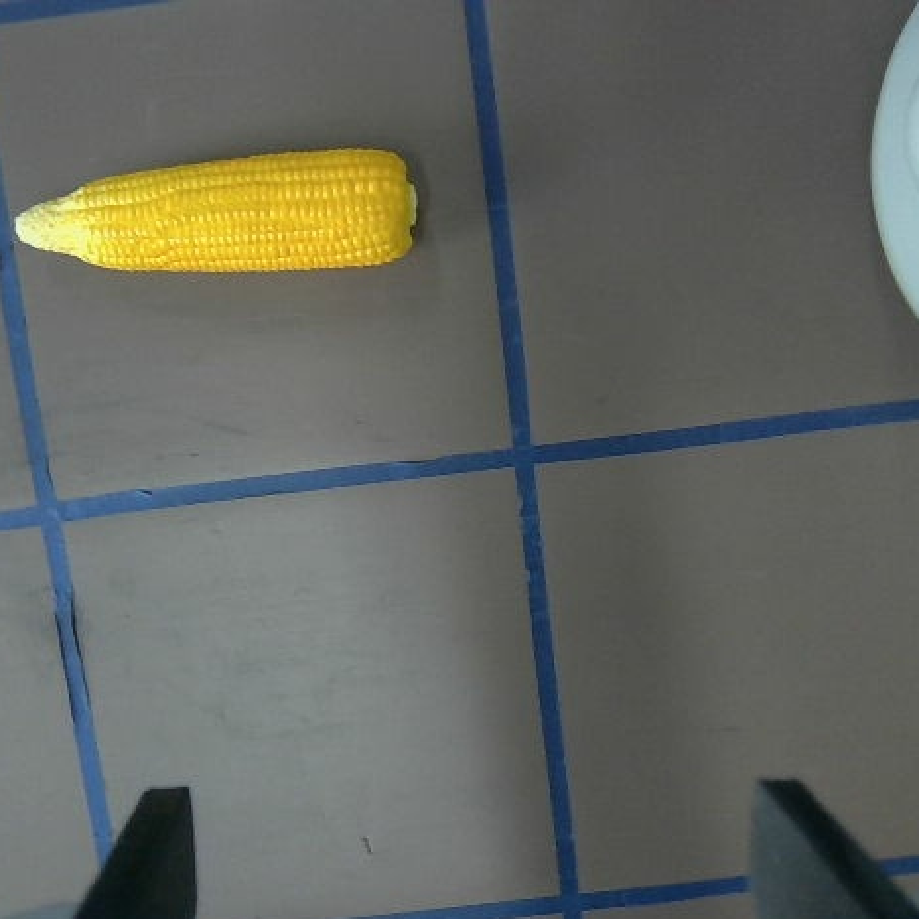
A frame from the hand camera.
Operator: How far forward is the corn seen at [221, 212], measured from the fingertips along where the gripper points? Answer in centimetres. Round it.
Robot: 25
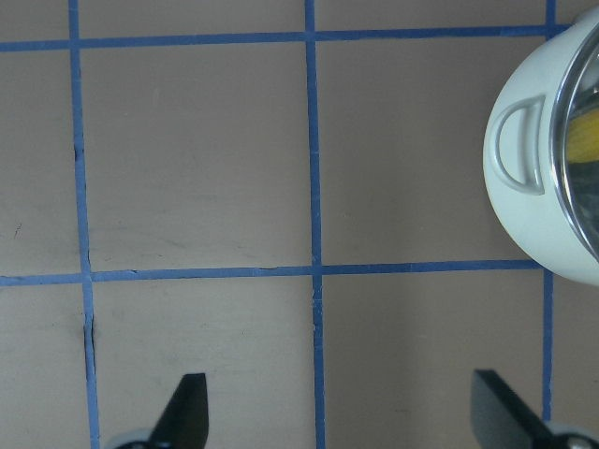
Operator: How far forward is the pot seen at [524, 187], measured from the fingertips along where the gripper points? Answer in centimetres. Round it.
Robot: 17
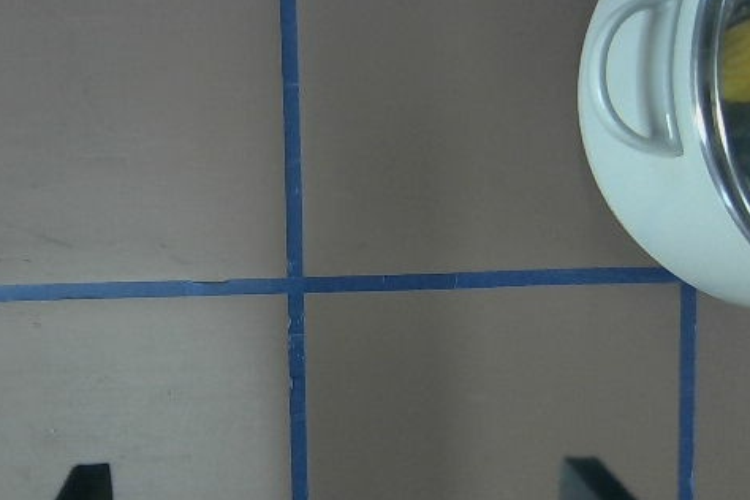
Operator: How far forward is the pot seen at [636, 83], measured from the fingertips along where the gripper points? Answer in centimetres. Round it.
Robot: 19
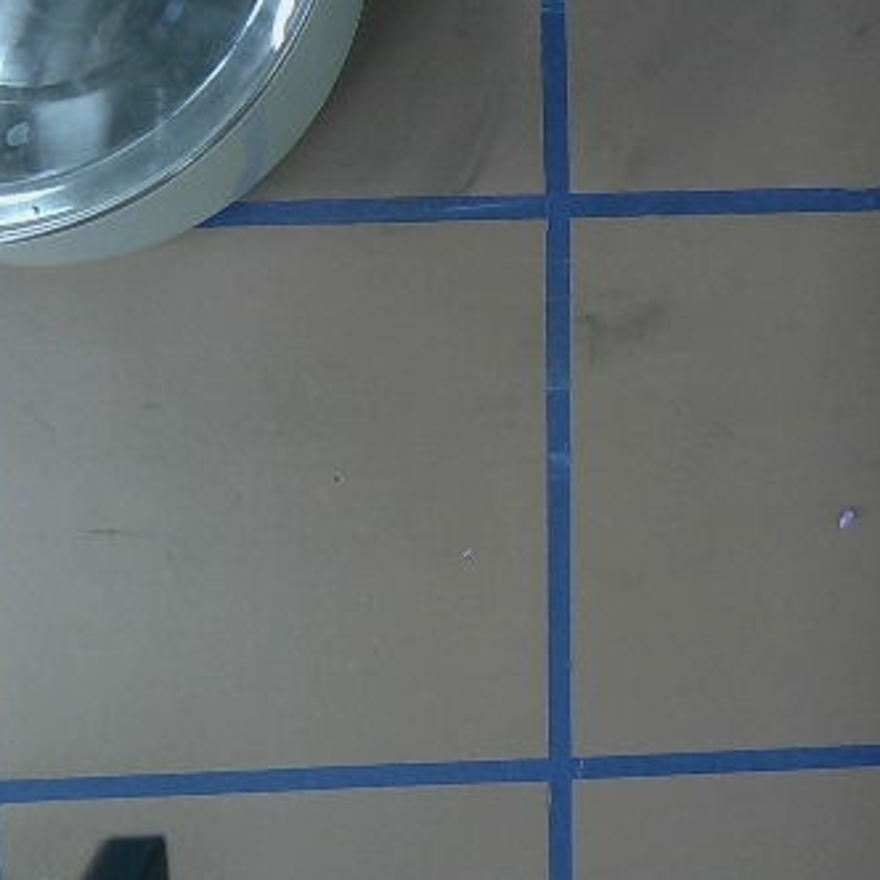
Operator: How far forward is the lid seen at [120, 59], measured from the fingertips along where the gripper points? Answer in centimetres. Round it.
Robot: 23
